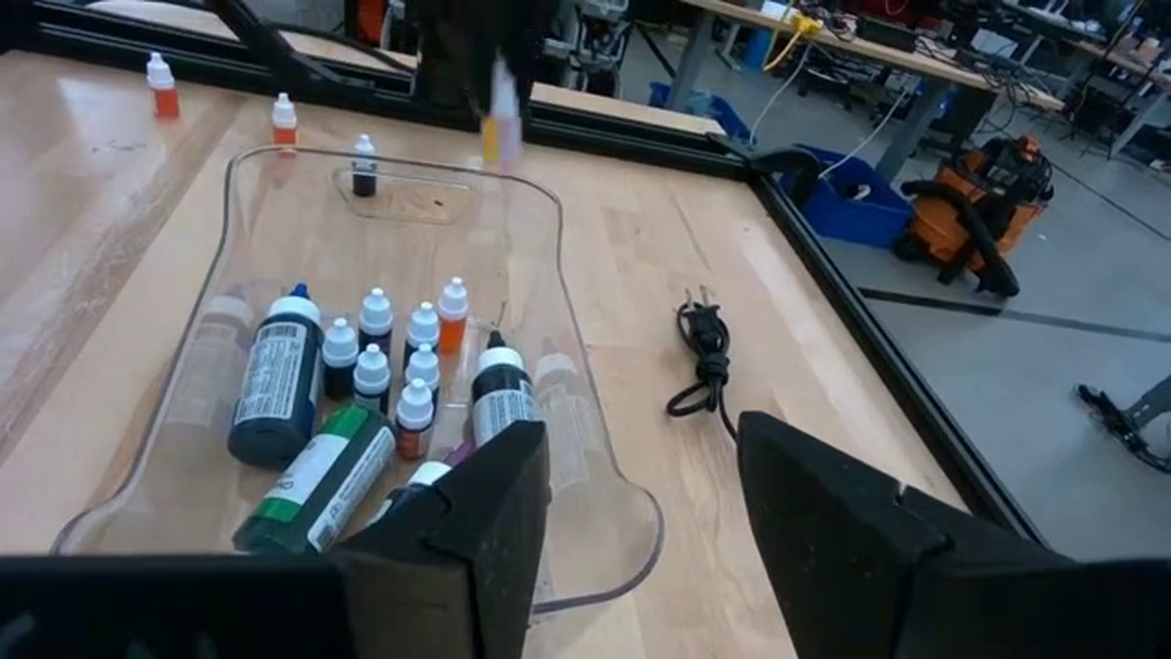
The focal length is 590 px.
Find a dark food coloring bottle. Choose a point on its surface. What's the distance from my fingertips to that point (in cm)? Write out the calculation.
Where the fingertips would meet: pixel (645, 436), depth ≈ 10.9 cm
Dark food coloring bottle: pixel (269, 432), depth ≈ 26.5 cm
Ahead = object depth - fingertip depth = 26.5 - 10.9 = 15.6 cm
Right of the fingertips ≈ -15.3 cm
Down from the fingertips ≈ 2.5 cm
Straight-line distance = √(ahead² + right² + down²) = √(15.6² + (-15.3)² + 2.5²) = 22.0 cm
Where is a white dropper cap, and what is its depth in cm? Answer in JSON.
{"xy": [160, 81], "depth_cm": 46.1}
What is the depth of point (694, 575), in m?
0.298
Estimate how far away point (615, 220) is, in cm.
54.8
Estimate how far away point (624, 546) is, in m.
0.300
